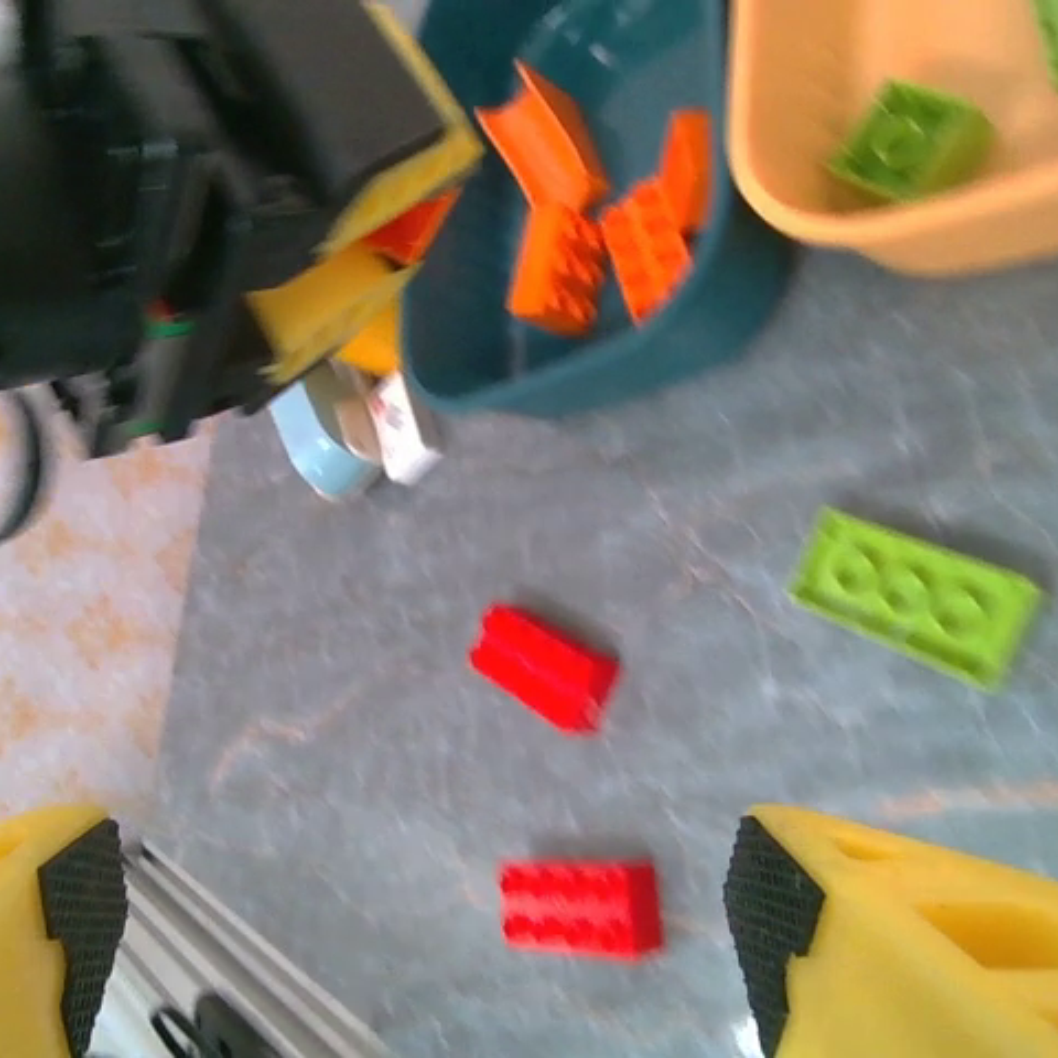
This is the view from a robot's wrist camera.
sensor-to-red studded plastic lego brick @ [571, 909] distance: 13 inches.
